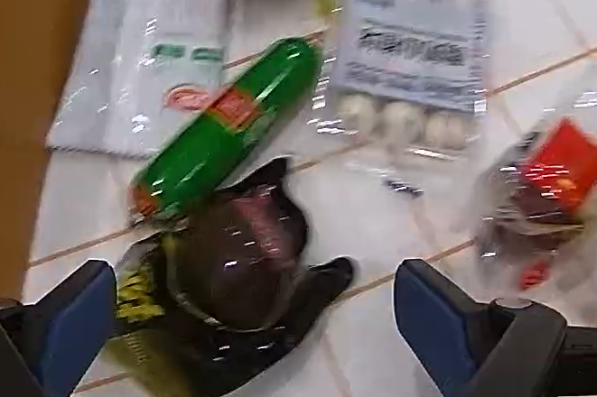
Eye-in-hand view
Operator: From the camera's viewpoint, would 'go right of the green sausage' be a good hint for finding the small red-labelled packet at pixel [554, 190]? Answer in JSON.
Robot: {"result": "yes"}
Operator: Dragging the small red-labelled packet at pixel [554, 190] to the right in the image: toward the centre or away from the centre? Answer in JSON.
Robot: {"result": "away from the centre"}
Operator: Sorting the black packet at pixel [243, 261] and the small red-labelled packet at pixel [554, 190] by pixel row counted from the top, largest first, which ends up first in the list: the black packet at pixel [243, 261] or the small red-labelled packet at pixel [554, 190]? Answer in JSON.
Robot: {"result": "the black packet"}
Operator: To bring the white candy bag at pixel [410, 62] to the middle of the view, should the image content be dragged right or left? Answer in JSON.
Robot: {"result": "left"}
Operator: If this photo were printed on thin paper and viewed from the front, which side would the white candy bag at pixel [410, 62] be on, left or right? Answer in JSON.
Robot: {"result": "right"}
